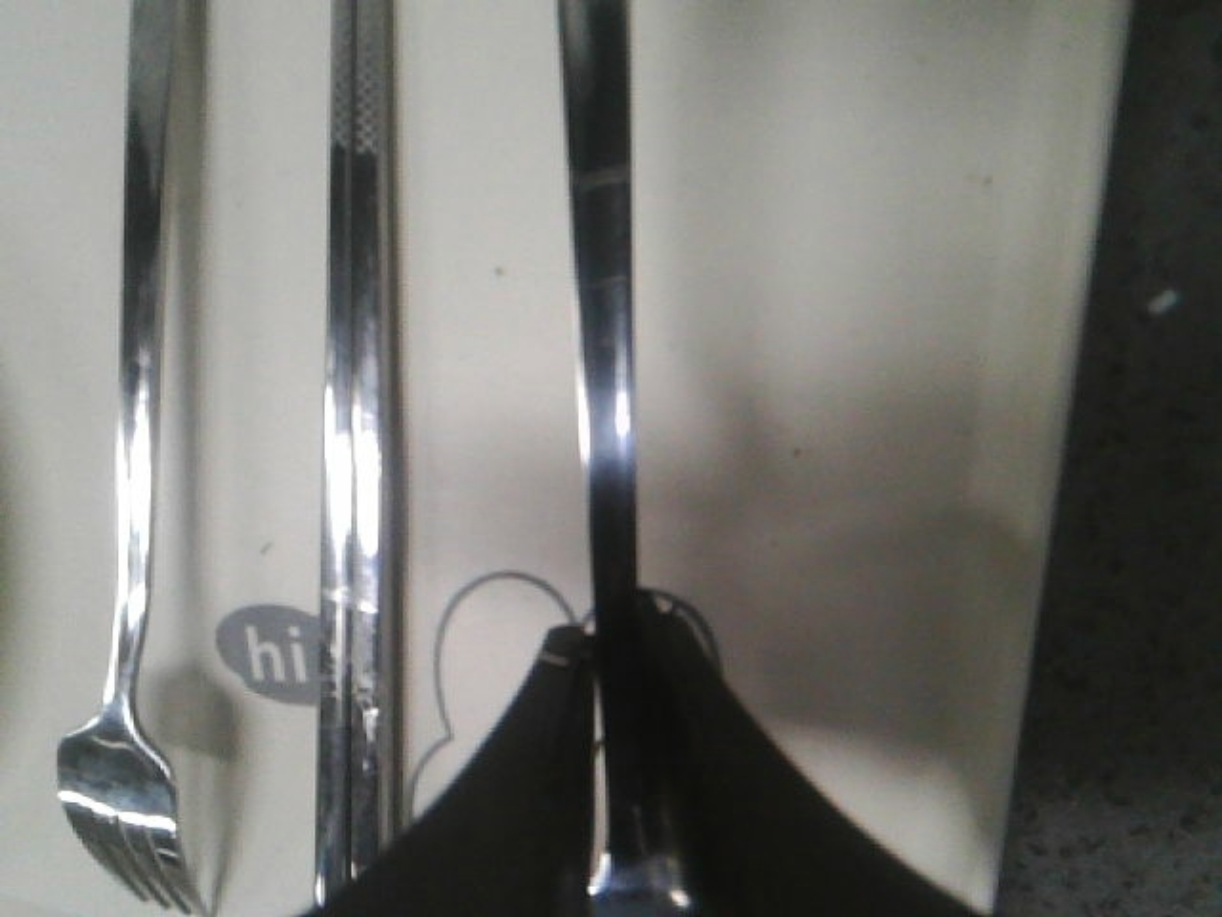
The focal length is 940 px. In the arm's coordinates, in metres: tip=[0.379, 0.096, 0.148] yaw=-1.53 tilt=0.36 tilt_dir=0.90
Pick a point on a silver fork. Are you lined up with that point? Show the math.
Silver fork: pixel (117, 782)
Spot straight below the gripper: (629, 694)
Offset right in the picture: about -0.093 m
Offset up in the picture: about -0.029 m
Picture right, in the arm's axes = (cos(yaw), sin(yaw)) = (cos(-1.53), sin(-1.53)) = (0.041, -0.999)
Picture up, in the arm's axes = (-sin(yaw), cos(yaw)) = (0.999, 0.041)
Move = offset right * picture right + offset up * picture up = -0.093 * (0.041, -0.999) + (-0.029) * (0.999, 0.041) = (-0.033, 0.092) m
Target = tip + move = (0.379, 0.096) + (-0.033, 0.092) = (0.346, 0.188) m
Length of the move = sqrt((-0.033)^2 + 0.092^2) = 0.098 m
Lined up (within 0.02 m)? 0.098 >= 0.02, so no
